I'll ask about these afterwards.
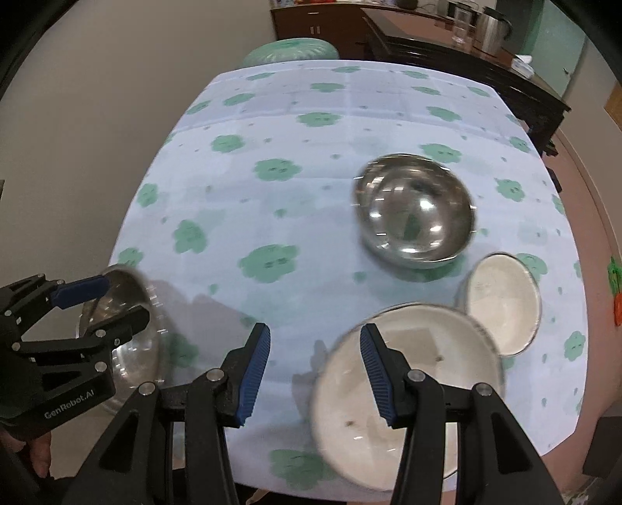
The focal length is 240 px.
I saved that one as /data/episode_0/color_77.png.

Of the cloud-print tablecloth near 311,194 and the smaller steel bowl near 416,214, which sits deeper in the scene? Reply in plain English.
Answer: That's the cloud-print tablecloth.
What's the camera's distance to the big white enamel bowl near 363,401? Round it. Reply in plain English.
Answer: Roughly 20 cm from the viewpoint.
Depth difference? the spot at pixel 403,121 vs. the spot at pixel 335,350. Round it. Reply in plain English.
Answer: About 16 cm further away.
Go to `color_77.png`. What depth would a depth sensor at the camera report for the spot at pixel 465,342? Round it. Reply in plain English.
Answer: The spot at pixel 465,342 sits about 16 cm away.
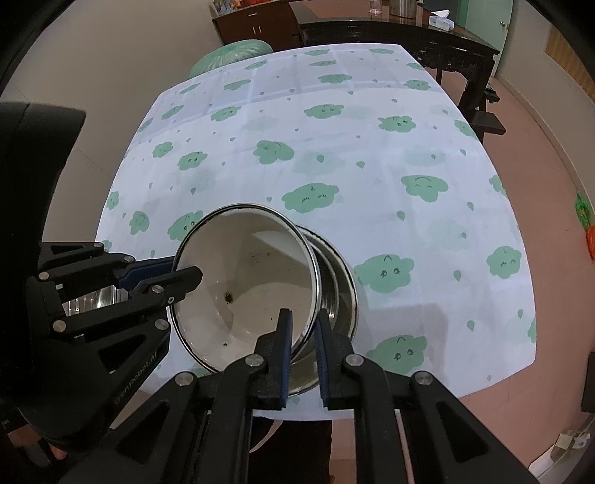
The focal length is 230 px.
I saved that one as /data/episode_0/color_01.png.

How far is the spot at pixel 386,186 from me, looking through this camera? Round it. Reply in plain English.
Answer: I'd say 28 cm.
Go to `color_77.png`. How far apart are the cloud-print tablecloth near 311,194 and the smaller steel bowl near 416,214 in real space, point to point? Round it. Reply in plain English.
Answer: That's roughly 13 cm.
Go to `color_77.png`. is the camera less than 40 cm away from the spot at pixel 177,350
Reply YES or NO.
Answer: YES
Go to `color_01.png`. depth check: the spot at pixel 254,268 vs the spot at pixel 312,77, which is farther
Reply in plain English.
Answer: The spot at pixel 312,77 sits farther back.
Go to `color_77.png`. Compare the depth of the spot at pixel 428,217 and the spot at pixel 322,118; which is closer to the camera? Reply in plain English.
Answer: Closer: the spot at pixel 428,217
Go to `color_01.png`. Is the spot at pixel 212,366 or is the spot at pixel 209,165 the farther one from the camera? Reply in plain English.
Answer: The more distant is the spot at pixel 209,165.
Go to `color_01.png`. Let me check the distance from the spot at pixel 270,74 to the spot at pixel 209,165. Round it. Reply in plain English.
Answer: About 30 cm.
